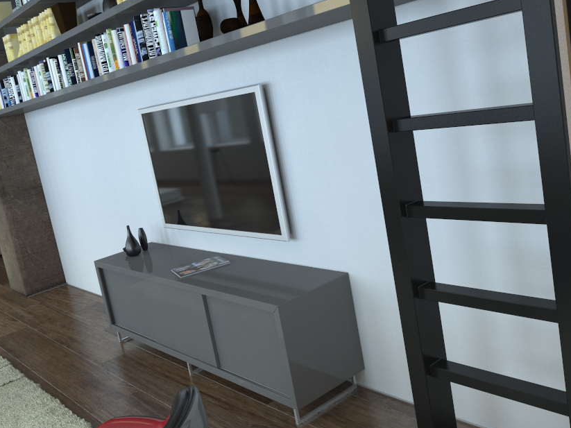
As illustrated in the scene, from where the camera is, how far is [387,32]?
1.79 metres

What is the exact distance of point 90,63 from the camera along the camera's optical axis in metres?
3.70

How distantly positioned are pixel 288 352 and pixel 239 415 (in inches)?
21.3

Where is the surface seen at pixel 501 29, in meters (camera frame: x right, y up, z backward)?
(0.72, 0.62, -2.06)

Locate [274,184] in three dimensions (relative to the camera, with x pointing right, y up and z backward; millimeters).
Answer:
(-57, 151, -3105)

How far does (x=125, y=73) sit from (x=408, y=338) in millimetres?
2121

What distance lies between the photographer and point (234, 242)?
365cm

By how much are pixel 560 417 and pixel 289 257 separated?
148 cm

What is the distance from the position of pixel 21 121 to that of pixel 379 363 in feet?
14.6

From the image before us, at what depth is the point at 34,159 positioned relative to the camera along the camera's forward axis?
19.5 ft

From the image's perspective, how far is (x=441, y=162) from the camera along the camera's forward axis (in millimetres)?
2390

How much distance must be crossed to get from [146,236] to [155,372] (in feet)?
3.80

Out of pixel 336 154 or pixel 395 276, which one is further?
pixel 336 154

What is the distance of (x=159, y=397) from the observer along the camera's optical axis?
3.38m

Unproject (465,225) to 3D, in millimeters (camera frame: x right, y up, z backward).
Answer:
(692, -42, -2385)

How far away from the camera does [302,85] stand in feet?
9.37

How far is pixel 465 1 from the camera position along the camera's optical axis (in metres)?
2.13

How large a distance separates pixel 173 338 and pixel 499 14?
2697 millimetres

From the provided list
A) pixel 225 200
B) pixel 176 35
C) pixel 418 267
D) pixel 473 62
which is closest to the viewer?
pixel 418 267

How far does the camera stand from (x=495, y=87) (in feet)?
7.01

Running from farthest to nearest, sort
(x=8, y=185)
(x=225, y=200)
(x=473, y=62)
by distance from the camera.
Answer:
1. (x=8, y=185)
2. (x=225, y=200)
3. (x=473, y=62)

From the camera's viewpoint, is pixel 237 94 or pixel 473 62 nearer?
pixel 473 62

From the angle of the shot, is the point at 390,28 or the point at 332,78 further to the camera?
the point at 332,78
